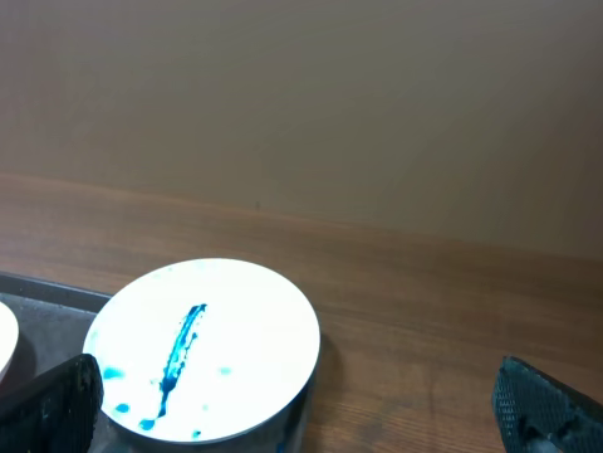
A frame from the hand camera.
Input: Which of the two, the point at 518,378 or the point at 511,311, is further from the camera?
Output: the point at 511,311
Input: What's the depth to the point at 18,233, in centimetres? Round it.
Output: 51 centimetres
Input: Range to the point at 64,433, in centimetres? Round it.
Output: 8 centimetres
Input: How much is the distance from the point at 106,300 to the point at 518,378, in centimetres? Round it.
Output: 38 centimetres
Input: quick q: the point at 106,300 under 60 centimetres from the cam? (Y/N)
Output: Y
